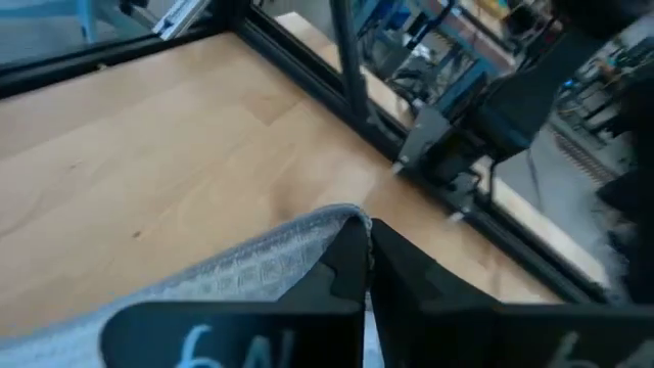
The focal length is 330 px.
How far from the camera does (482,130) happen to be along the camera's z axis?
387 millimetres

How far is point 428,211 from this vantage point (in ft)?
1.435

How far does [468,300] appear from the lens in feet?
0.190

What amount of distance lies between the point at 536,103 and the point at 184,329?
41.3cm

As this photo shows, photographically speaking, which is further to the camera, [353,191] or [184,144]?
[353,191]

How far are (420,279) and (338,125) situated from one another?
0.397 meters

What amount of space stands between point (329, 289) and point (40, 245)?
22.2 centimetres

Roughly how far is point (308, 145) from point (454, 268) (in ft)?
0.738

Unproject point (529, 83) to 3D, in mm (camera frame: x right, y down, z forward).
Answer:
(215, -107, 349)

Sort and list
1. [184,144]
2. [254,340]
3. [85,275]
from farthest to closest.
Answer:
[184,144]
[85,275]
[254,340]

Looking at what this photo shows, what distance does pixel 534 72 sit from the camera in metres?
0.343

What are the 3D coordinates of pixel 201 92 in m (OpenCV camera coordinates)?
(-0.132, -0.098, 0.353)

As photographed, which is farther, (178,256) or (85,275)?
(178,256)

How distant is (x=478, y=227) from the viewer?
46.2cm

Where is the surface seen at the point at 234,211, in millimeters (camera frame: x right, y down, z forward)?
(-79, 23, 286)

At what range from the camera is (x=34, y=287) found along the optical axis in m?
0.187

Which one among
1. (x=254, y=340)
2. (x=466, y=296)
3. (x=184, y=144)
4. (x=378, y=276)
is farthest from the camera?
(x=184, y=144)

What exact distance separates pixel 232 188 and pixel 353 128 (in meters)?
0.217

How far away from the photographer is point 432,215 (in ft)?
1.432

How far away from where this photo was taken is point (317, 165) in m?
0.379

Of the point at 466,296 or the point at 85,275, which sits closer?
the point at 466,296

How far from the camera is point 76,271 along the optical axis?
201 millimetres

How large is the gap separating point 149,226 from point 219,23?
1.022 feet
